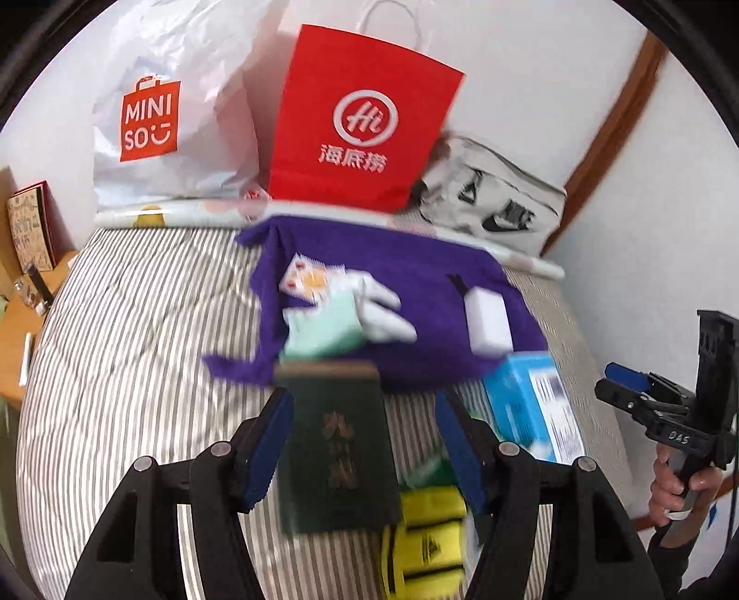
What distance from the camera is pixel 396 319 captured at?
27.9 centimetres

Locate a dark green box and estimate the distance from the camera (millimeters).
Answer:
(337,453), 161 millimeters

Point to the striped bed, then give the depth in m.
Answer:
(139,346), 0.207 m

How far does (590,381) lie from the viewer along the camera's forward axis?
39.9 cm

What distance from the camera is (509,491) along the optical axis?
2.19 inches

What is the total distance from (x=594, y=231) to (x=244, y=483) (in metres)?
0.837

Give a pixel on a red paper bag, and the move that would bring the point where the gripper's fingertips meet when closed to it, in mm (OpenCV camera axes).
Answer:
(360, 120), offset (-5, -298, 176)

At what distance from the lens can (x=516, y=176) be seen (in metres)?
0.409

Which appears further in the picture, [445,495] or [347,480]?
[445,495]

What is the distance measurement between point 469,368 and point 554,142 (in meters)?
0.606

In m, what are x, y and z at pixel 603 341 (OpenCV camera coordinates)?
(0.601, 0.052, 0.527)

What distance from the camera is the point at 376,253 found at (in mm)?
367

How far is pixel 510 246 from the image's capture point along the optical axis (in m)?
0.474

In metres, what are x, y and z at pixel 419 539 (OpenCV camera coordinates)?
(0.043, 0.175, 0.174)

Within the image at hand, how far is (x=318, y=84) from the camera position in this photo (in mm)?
254

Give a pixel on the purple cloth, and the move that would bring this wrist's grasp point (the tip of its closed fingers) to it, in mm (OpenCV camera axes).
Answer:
(416,296), offset (65, -66, 223)

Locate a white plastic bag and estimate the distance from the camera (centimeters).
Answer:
(176,116), 19.3 centimeters

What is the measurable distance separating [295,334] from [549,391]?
0.269 metres

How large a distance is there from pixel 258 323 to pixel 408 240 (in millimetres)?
229

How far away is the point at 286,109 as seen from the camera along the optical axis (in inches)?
10.84

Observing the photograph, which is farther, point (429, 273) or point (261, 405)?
point (429, 273)

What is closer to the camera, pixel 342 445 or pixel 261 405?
pixel 342 445

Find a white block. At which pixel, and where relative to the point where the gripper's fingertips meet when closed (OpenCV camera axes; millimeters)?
[487, 321], offset (148, -34, 189)
